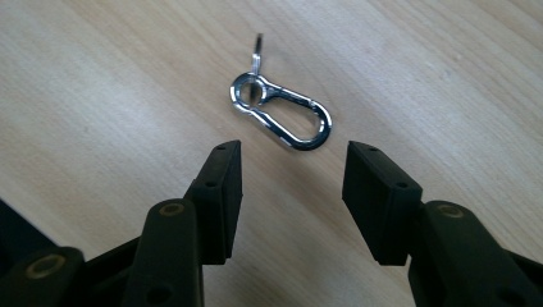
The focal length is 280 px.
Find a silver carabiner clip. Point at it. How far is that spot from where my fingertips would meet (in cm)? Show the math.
Where the fingertips would meet: pixel (292, 169), depth ≈ 11.2 cm
Silver carabiner clip: pixel (274, 91), depth ≈ 12.6 cm
Ahead = object depth - fingertip depth = 12.6 - 11.2 = 1.4 cm
Right of the fingertips ≈ -0.7 cm
Down from the fingertips ≈ -3.5 cm
Total distance = sqrt(ahead^2 + right^2 + down^2) = sqrt(1.4^2 + (-0.7)^2 + (-3.5)^2) = 3.8 cm
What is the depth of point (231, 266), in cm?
13.2
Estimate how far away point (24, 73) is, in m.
0.130
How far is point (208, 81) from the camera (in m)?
0.129
